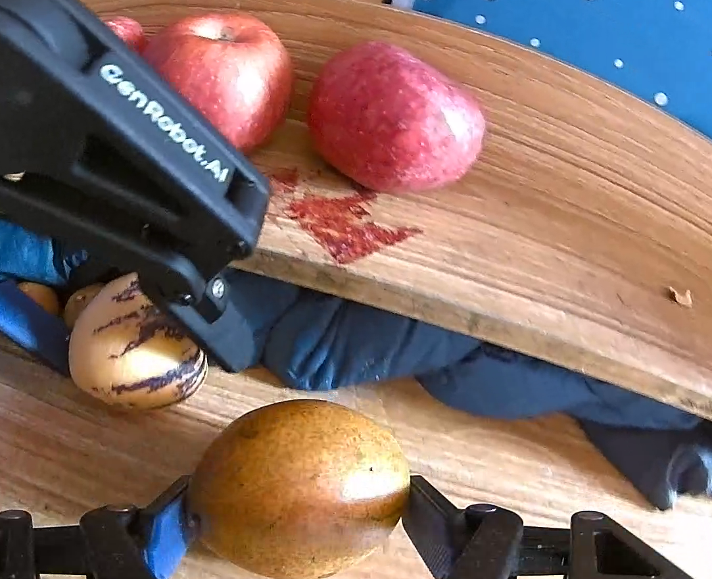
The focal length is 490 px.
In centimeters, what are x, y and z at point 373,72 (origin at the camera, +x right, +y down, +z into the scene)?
(0.8, -7.9, 16.7)

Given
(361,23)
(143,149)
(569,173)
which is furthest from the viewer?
(569,173)

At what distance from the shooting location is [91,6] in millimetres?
206

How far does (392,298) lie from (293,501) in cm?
7.9

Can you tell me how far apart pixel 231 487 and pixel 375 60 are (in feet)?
0.49

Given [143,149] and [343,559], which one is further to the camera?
[343,559]

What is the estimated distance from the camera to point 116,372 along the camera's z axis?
0.485 ft

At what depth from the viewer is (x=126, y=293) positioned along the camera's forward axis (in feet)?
0.52

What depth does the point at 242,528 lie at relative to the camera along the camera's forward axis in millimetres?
105

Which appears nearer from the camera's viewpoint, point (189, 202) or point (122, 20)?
point (189, 202)

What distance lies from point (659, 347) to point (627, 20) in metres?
0.15

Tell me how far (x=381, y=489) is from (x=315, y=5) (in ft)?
0.67

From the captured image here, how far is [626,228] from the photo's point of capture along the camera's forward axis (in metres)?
0.23

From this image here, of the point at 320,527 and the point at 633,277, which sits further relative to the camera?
the point at 633,277

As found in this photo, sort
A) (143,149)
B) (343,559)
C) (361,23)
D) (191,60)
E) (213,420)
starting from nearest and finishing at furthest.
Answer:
(143,149)
(343,559)
(191,60)
(213,420)
(361,23)

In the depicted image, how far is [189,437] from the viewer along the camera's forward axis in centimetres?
17.3

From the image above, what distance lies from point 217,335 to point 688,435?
21.1 cm

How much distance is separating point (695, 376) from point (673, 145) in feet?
0.38

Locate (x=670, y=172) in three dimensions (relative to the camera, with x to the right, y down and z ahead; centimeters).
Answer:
(16.1, -6.5, 21.0)

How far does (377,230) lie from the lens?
18.0 centimetres

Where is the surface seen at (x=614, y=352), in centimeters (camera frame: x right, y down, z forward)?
(9.4, 1.9, 16.0)

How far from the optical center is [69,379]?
17.9 centimetres

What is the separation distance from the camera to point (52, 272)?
0.608 ft
